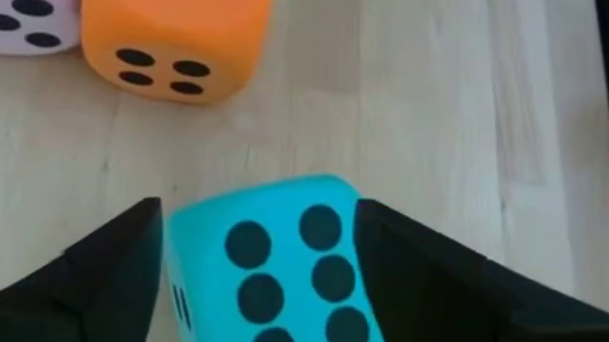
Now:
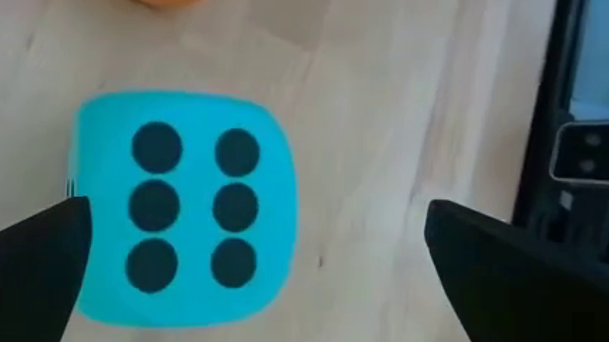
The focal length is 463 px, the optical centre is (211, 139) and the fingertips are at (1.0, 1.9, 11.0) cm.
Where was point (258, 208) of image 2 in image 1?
[354, 273]
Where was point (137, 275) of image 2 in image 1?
out of view
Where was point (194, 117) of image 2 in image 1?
[273, 207]
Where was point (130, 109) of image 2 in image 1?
[215, 216]
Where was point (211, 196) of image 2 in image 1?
[308, 275]
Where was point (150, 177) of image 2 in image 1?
[249, 273]
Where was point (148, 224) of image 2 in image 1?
[259, 316]
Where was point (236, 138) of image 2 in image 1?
[316, 214]
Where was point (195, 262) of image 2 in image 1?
[312, 341]
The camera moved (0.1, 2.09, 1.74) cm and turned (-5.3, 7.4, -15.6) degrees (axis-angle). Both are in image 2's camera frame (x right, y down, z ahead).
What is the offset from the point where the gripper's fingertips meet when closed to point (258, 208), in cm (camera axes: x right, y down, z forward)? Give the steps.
In image 1: (354, 273)
Lens distortion: small
Corrected for the turn = (354, 273) rotated by (5.3, -7.4, 15.6) degrees = (256, 249)
Disparity in y = 249 − 208 = 41 px
Pixels from centre = 249 − 139 = 110 px
Depth = (focal length × move down − pixels from centre × move ahead) ÷ disparity = (463 × 2.09 − 110 × 1.74) ÷ 41 = (967.67 − 191.4) ÷ 41 = 776.27 ÷ 41 = 18.9 cm
Right of the camera = (x − centre x) × depth ÷ focal length = (258 − 211) × 18.9 ÷ 463 = 1.9 cm
Down from the camera = (y − centre y) × depth ÷ focal length = (208 − 139) × 18.9 ÷ 463 = 2.8 cm
From the fingertips = (right, down, depth) − fingertips = (1.9, 2.8, 18.9) − (1.0, 1.9, 11.0) = (0.9, 0.9, 7.9) cm
Would closing now pinch that exact spot? no
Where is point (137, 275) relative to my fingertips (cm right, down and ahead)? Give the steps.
In image 1: out of view, so can't triangulate
Depth ≈ 16.4 cm
Right of the camera = (x − centre x) × depth ÷ focal length = (137 − 211) × 16.4 ÷ 463 = -2.6 cm
Down from the camera = (y − centre y) × depth ÷ focal length = (275 − 139) × 16.4 ÷ 463 = 4.8 cm
From the fingertips = (right, down, depth) − fingertips = (-2.6, 4.8, 16.4) − (1.0, 1.9, 11.0) = (-3.6, 2.9, 5.4) cm
Would closing now pinch that exact spot? no
